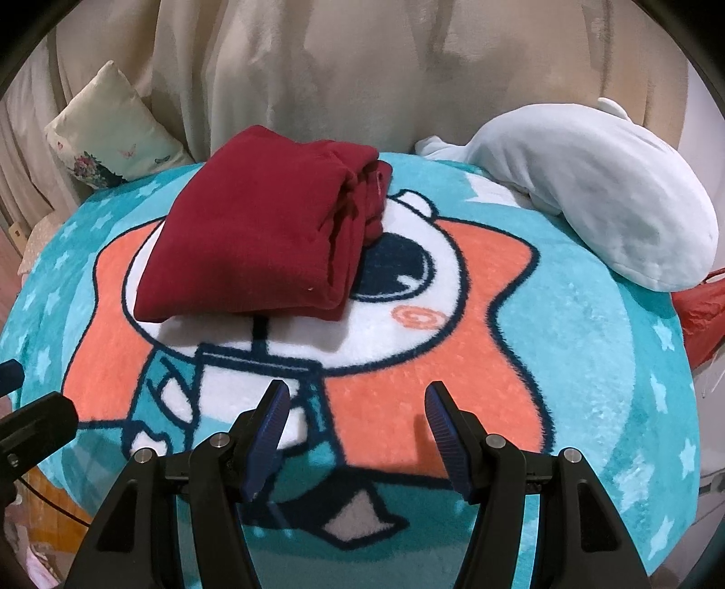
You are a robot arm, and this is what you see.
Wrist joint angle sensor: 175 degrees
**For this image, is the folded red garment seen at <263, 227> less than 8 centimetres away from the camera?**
no

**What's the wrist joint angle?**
175 degrees

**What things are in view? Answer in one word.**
Textiles

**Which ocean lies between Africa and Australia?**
The Indian Ocean lies between Africa and Australia.

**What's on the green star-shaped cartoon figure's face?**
The star-shaped figure is orange, not green.

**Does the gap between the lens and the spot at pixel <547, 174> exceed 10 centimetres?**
yes

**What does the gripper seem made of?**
It seems to be made of black plastic with metal screws.

